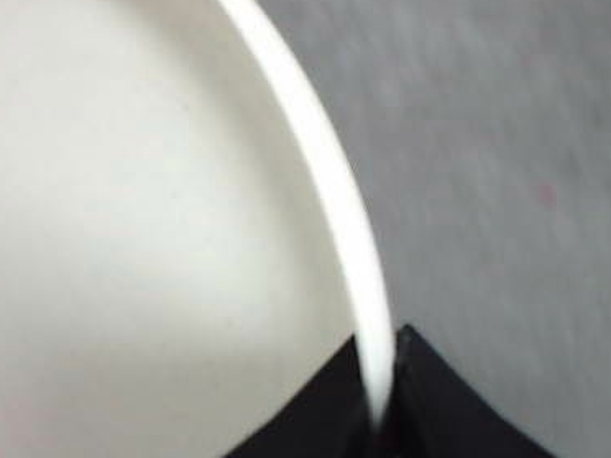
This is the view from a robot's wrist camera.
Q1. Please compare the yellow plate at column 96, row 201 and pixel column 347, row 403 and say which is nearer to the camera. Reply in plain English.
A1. Looking at the yellow plate at column 96, row 201 and pixel column 347, row 403, what sits nearer the lens is pixel column 347, row 403.

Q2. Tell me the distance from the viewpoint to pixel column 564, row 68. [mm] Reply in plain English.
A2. The distance between the lens and pixel column 564, row 68 is 566 millimeters.

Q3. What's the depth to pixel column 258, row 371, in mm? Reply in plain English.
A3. In camera coordinates, pixel column 258, row 371 has a depth of 163 millimeters.

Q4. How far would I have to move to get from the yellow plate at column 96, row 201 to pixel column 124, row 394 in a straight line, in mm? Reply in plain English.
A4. The distance from the yellow plate at column 96, row 201 to pixel column 124, row 394 is 47 millimeters.

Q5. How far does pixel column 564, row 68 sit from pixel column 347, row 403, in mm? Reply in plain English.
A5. The distance separating pixel column 347, row 403 and pixel column 564, row 68 is roughly 527 millimeters.

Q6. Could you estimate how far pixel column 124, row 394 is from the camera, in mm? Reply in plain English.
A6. Looking through the camera, pixel column 124, row 394 is about 188 millimeters away.

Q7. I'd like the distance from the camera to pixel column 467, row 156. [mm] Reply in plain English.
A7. The camera is separated from pixel column 467, row 156 by 530 millimeters.

